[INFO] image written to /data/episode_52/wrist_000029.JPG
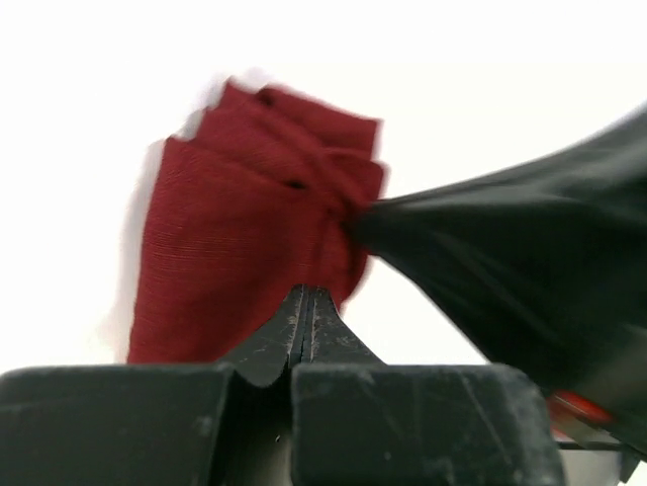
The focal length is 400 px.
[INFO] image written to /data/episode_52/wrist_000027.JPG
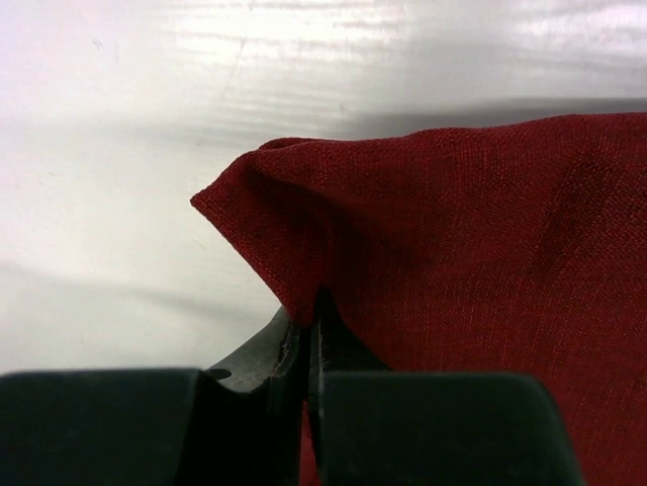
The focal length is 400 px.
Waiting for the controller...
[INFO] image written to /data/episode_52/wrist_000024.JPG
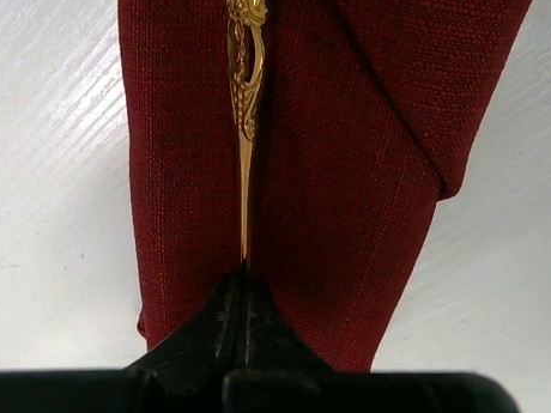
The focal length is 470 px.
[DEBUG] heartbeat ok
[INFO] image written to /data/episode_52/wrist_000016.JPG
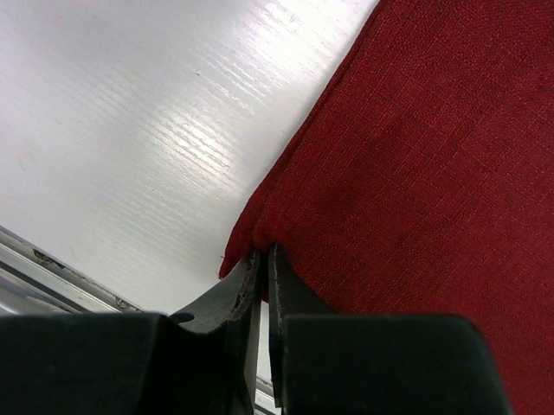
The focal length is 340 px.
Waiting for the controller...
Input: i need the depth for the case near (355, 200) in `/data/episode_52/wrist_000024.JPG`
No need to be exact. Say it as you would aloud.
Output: One hundred thirty-five millimetres
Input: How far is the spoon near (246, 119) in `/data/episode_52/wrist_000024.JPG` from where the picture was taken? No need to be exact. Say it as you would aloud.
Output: One hundred twenty-nine millimetres
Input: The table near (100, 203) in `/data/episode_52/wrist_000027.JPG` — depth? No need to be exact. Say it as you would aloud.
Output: Two hundred twelve millimetres
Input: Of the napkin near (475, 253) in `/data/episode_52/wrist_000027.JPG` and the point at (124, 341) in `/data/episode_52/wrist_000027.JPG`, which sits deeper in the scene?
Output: The point at (124, 341) in `/data/episode_52/wrist_000027.JPG`
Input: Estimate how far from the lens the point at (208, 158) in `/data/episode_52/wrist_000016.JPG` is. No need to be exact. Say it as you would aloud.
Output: One hundred forty-four millimetres
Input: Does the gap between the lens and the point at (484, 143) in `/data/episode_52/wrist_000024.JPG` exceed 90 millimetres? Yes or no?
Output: Yes
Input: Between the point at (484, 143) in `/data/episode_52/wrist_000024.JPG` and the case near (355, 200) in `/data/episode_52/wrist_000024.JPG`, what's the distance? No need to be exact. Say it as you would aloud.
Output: Forty millimetres
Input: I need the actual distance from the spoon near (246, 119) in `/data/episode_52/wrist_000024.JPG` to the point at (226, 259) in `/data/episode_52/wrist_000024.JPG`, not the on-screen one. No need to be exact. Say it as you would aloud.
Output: Forty-four millimetres
